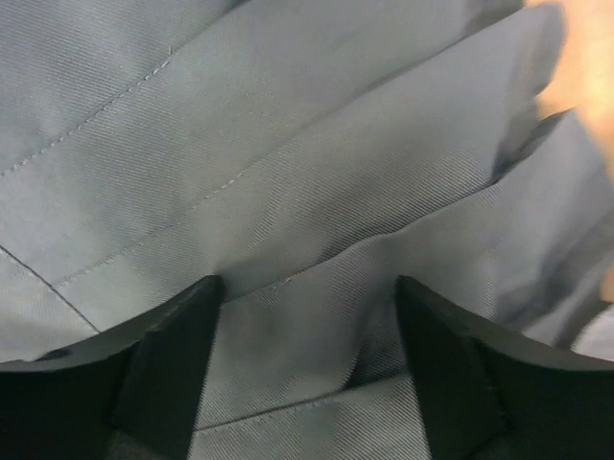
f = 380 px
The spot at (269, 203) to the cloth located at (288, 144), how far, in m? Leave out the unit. 0.021
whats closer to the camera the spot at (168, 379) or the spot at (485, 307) spot at (168, 379)
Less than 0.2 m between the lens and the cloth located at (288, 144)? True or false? true
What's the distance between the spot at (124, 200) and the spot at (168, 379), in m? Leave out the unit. 0.061
